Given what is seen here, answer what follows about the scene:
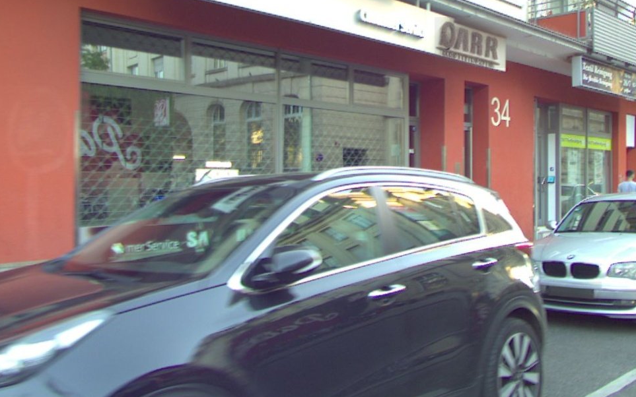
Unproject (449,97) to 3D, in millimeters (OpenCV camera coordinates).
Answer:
(2447, -1826, 12539)

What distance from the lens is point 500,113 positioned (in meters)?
13.9

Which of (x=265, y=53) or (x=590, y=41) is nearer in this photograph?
(x=265, y=53)

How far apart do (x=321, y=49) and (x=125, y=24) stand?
3.31 meters

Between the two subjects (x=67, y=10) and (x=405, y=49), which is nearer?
(x=67, y=10)

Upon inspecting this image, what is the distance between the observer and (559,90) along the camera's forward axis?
628 inches

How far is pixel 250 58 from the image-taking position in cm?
1025

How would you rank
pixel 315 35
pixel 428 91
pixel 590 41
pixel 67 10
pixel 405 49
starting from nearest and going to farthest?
pixel 67 10 < pixel 315 35 < pixel 405 49 < pixel 428 91 < pixel 590 41

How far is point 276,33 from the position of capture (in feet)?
30.0

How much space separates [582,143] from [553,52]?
4.04m

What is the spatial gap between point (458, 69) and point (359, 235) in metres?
9.54

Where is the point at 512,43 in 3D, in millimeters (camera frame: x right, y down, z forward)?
(3718, -2897, 12913)

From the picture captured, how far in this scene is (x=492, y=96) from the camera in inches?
540

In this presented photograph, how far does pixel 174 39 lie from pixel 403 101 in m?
4.52

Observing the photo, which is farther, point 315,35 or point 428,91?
point 428,91

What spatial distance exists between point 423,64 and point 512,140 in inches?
138

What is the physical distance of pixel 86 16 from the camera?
7185 millimetres

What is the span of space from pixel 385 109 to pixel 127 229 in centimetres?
795

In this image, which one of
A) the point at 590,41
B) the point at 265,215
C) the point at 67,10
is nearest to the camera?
the point at 265,215

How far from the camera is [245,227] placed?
3109mm

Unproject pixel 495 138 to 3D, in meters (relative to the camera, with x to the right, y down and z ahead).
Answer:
(3.62, -1.20, 13.80)

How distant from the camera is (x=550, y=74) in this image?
1564 centimetres

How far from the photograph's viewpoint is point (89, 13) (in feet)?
23.7
